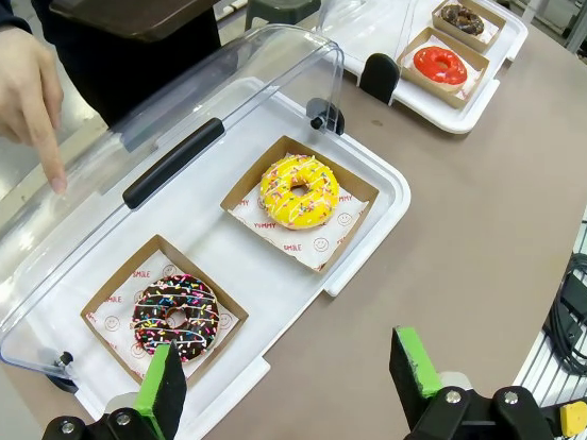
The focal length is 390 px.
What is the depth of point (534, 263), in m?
0.446
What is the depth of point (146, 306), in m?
0.382
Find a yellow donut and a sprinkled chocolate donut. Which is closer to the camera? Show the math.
Yellow donut: at (297, 213), depth ≈ 43.6 cm
Sprinkled chocolate donut: at (186, 294), depth ≈ 38.4 cm
Depths: 38.4 < 43.6
Closer: sprinkled chocolate donut
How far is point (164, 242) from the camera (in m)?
0.423
